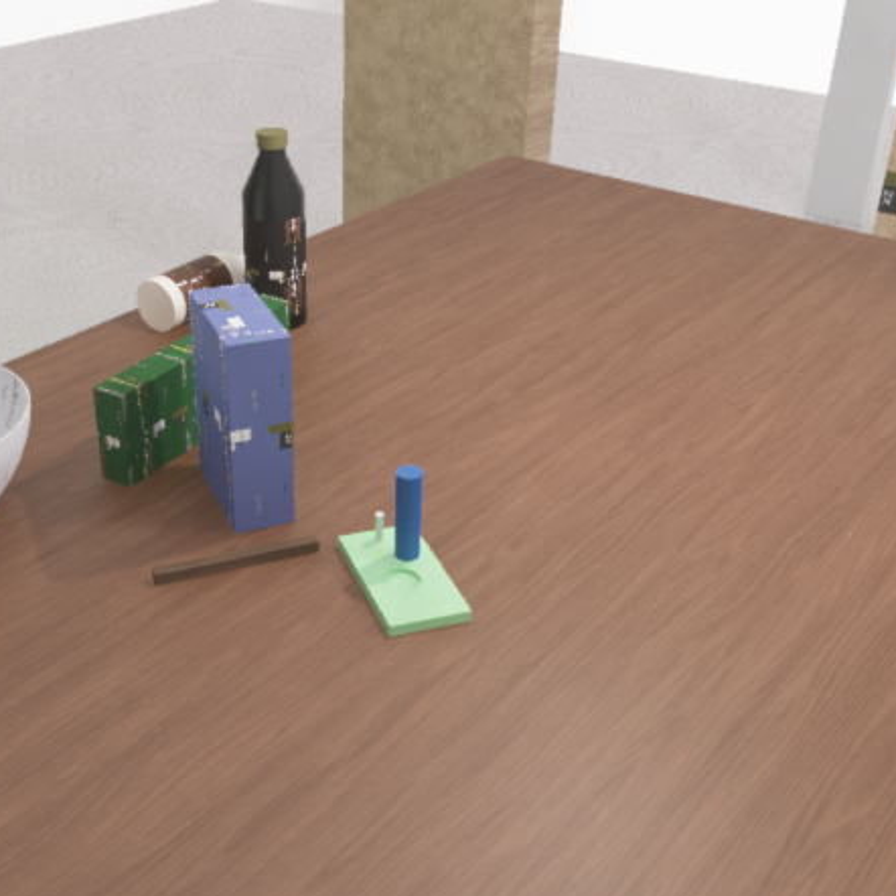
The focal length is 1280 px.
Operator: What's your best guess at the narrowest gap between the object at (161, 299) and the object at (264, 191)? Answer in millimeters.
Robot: 20
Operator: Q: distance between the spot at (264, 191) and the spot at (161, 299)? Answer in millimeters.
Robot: 149
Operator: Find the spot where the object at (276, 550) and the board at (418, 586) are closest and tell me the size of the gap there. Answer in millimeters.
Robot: 16
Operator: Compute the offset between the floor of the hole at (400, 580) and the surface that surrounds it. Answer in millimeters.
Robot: 3
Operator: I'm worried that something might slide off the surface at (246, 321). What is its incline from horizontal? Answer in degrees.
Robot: 0
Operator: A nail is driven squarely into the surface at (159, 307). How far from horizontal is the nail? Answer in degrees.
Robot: 0
